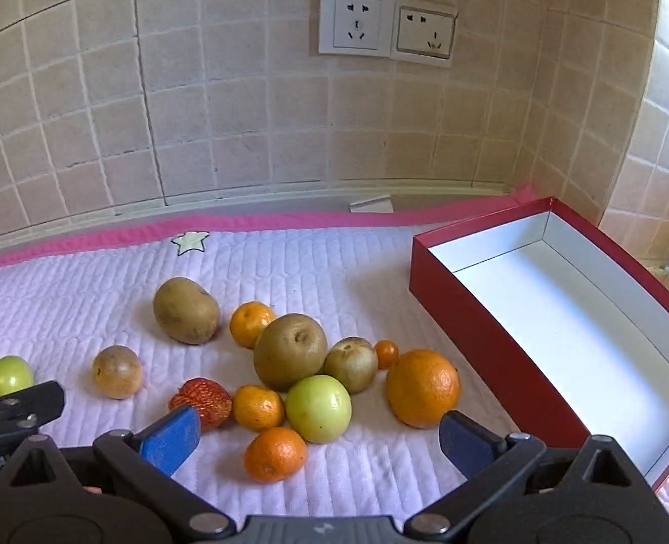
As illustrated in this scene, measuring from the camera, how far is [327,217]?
1.607 feet

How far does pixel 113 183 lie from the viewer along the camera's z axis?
1.440 feet

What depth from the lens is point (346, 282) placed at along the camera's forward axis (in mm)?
396

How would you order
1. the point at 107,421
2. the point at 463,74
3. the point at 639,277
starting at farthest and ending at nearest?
the point at 463,74, the point at 639,277, the point at 107,421

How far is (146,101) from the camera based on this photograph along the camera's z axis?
1.272 feet

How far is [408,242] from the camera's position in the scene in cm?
45.6

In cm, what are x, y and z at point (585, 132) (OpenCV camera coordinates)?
(31.8, -18.7, 38.2)

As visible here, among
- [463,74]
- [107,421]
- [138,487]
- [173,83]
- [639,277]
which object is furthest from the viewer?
[463,74]

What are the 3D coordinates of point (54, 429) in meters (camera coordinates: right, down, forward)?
(-0.237, 0.126, 0.234)

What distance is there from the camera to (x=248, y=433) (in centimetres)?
25.6

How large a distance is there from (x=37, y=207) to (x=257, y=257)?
1.153 ft

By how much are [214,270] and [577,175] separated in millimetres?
468

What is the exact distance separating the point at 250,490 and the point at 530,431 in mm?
215

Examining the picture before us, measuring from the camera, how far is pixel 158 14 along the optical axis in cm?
32.3

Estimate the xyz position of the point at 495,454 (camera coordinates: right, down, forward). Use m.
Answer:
(0.042, 0.046, 0.084)

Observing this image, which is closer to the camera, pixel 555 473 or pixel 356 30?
pixel 555 473

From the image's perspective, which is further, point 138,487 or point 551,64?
point 551,64

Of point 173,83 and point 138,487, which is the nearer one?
point 138,487

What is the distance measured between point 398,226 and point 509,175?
0.236 m

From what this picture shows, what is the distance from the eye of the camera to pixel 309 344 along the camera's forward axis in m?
0.262

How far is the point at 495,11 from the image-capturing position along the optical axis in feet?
1.254

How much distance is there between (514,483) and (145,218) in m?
0.512

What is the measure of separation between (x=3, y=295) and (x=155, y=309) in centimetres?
25.1
